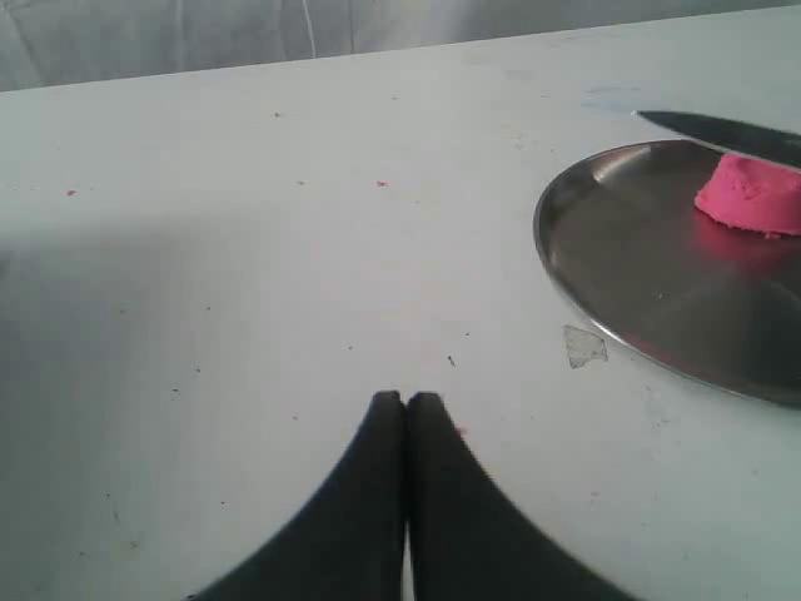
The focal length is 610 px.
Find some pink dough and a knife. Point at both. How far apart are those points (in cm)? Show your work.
Pink dough: pixel (749, 194), depth ≈ 39.0 cm
Knife: pixel (732, 143), depth ≈ 40.6 cm
Offset across the image ≈ 3.6 cm
Depth offset = 40.6 − 39.0 = 1.6 cm
Distance = √(offset across the image² + depth offset²) = √(3.6² + 1.6²) = 3.9 cm
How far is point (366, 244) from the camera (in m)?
0.406
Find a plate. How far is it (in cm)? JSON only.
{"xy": [698, 293], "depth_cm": 35.4}
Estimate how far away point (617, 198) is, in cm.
43.7
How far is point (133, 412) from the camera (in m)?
0.297
